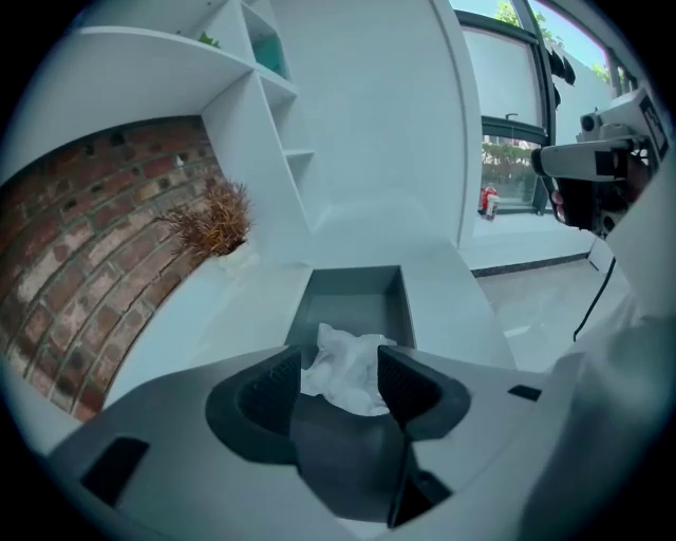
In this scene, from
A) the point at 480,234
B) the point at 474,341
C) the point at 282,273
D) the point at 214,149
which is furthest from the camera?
the point at 480,234

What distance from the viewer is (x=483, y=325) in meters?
0.15

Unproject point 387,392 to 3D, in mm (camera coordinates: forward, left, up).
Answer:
(75, -26, -70)

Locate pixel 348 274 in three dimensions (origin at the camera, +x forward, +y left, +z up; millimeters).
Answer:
(220, -11, -8)

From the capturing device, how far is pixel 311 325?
0.21m

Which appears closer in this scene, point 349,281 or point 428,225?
point 349,281

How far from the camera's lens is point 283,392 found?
0.07 metres

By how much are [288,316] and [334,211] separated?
1.755ft

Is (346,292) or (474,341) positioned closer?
(474,341)

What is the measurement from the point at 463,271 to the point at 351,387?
247mm

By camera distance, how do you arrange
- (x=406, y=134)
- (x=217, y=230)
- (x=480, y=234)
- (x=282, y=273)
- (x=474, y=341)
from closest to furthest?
(x=474, y=341) → (x=282, y=273) → (x=217, y=230) → (x=406, y=134) → (x=480, y=234)

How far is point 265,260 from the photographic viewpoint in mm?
441

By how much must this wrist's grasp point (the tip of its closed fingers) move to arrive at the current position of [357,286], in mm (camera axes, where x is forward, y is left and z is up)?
(123, -17, 26)

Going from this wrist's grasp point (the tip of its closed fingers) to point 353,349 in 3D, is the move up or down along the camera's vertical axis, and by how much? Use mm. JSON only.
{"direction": "down", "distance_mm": 29}

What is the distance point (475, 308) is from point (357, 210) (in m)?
0.49

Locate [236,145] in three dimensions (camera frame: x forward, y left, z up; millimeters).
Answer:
(337, 295, 349)

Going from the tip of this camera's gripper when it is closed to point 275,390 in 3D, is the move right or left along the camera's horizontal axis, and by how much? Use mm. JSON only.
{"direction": "left", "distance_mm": 41}

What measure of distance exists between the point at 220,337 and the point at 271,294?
86mm

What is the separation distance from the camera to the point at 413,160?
610mm

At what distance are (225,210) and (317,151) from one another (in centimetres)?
48.4

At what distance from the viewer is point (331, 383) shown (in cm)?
12.6

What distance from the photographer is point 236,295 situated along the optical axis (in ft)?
0.71

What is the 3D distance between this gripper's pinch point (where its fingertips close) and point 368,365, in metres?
0.06

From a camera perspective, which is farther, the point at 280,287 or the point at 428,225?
the point at 428,225

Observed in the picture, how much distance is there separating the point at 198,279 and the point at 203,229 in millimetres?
142

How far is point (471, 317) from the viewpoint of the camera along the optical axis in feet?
0.56

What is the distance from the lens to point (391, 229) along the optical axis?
39.9 centimetres
